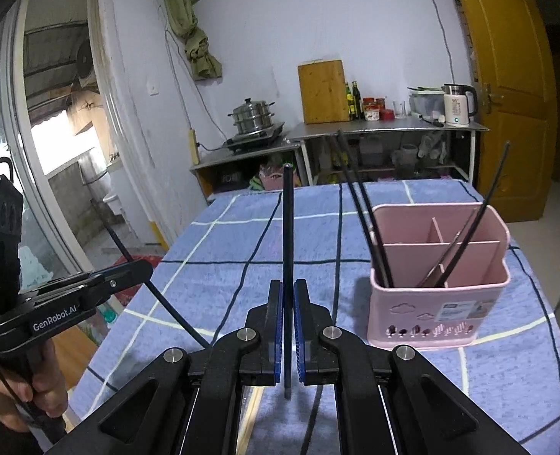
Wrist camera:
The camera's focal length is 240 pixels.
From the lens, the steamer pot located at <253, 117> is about 1.34 meters away.
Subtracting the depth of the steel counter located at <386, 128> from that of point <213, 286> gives -0.65 meters.
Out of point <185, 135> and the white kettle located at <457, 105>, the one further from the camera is point <185, 135>.
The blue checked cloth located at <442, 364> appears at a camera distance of 0.18 meters.
